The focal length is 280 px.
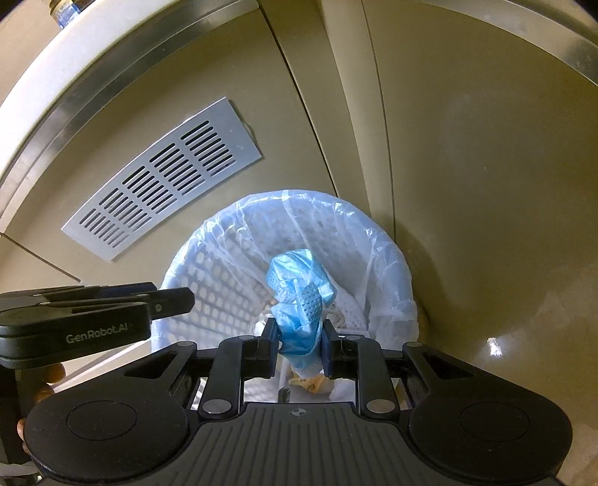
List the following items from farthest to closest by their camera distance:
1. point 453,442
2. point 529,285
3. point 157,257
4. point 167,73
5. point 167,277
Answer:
point 157,257 → point 167,277 → point 167,73 → point 529,285 → point 453,442

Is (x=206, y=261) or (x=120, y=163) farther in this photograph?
(x=206, y=261)

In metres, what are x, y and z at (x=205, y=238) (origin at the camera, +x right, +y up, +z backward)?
(-0.097, 0.022, -0.289)

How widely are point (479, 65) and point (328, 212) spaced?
18.8 centimetres

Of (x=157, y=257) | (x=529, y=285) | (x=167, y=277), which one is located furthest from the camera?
(x=157, y=257)

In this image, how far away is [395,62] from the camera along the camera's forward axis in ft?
0.44

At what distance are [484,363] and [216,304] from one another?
0.994 ft

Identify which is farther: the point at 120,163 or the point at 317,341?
the point at 120,163

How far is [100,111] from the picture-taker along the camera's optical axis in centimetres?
16.5

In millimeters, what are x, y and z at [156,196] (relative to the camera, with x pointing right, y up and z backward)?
(-145, 64, -259)

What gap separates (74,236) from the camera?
0.24 metres

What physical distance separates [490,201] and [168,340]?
11.64 inches

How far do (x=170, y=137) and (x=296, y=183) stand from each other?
156 millimetres

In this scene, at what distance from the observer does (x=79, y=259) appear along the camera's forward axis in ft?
0.88

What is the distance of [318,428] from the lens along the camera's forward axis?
5.0cm

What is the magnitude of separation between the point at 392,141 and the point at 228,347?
0.677 feet

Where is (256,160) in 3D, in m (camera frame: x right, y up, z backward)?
(-0.041, 0.102, -0.276)

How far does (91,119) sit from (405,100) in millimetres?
245

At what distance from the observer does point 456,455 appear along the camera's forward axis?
37 millimetres

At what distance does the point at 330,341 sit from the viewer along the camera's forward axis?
101 millimetres

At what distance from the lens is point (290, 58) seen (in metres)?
0.20

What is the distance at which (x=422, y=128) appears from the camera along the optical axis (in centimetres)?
15.5

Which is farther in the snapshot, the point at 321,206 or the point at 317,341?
the point at 321,206
